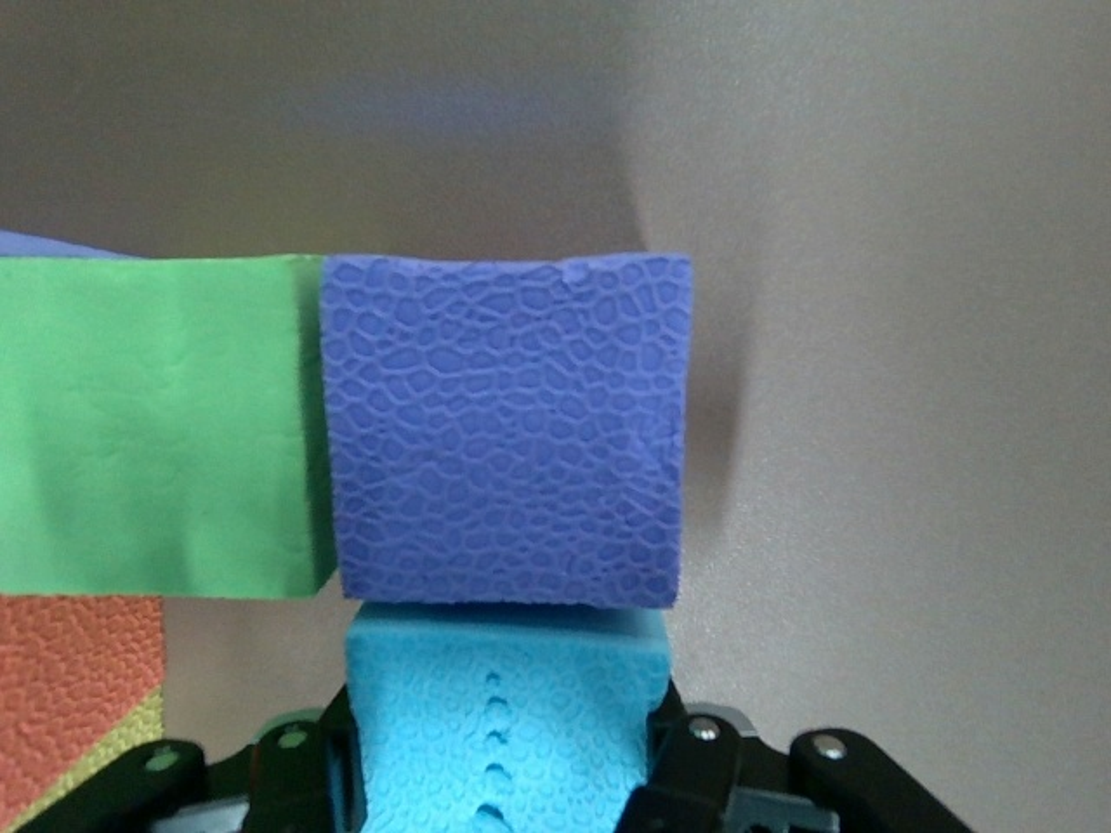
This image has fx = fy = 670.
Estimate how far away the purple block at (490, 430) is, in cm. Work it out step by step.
True size ≈ 5.7 cm
Opposite edges: (328, 430), (683, 430)
Size in pixels = 683 - 328 = 355 px
Distance from the camera = focal length * true size / size in pixels = 670 * 5.7 / 355 = 10.8 cm
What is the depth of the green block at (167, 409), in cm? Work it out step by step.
True size ≈ 5.6 cm
Opposite edges: (167, 261), (167, 594)
Size in pixels = 594 - 261 = 333 px
Distance from the camera = focal length * true size / size in pixels = 670 * 5.6 / 333 = 11.3 cm
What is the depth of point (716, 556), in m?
0.178
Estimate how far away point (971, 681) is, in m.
0.182
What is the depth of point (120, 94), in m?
0.161
